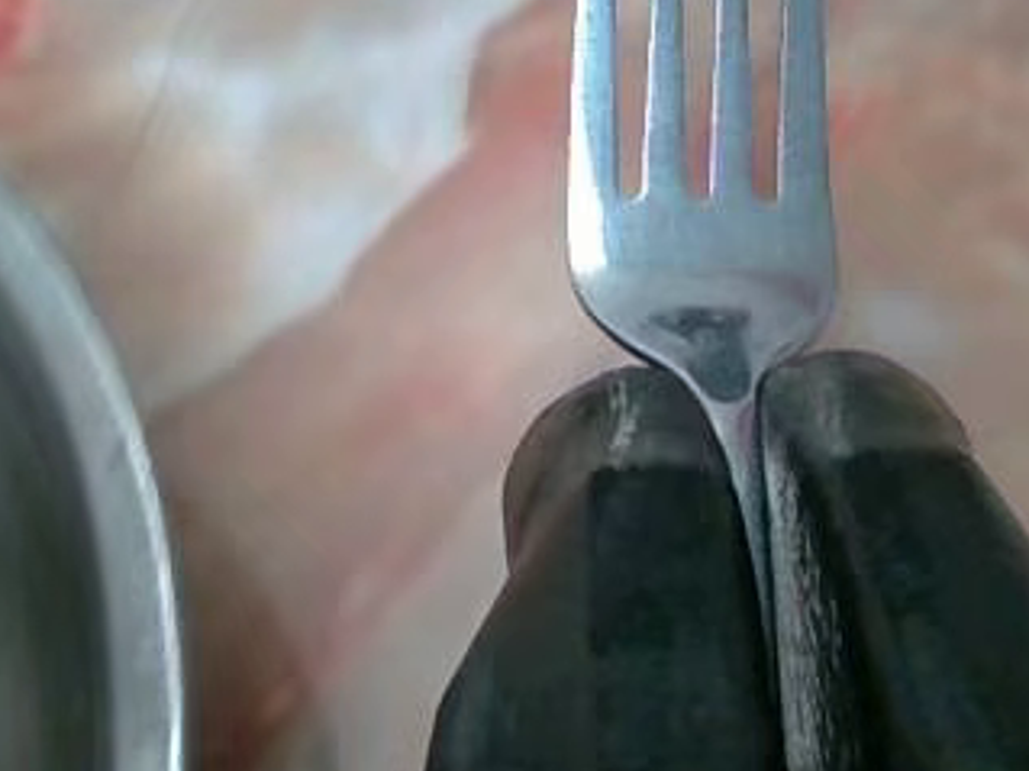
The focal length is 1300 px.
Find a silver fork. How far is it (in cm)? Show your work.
Location: (714, 288)
Edges: (569, 217), (830, 217)
Apparent span = 830 − 569 = 261 px
Real span ≈ 2.7 cm
Depth = focal length × real span ÷ apparent span = 1300 × 2.7 ÷ 261 = 13.4 cm
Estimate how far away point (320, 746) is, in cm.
11.7
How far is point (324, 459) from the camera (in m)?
0.134
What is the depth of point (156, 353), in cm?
14.3
